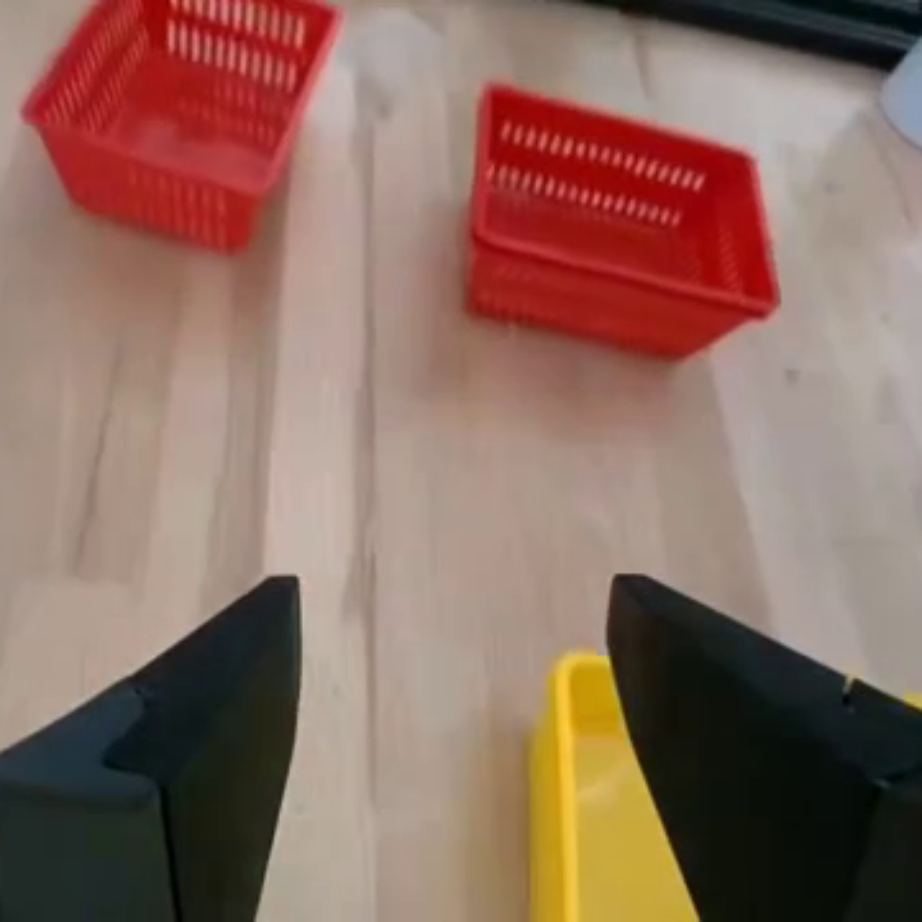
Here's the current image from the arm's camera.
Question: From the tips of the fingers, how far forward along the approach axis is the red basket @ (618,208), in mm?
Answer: 396 mm

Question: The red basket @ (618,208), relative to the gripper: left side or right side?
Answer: right

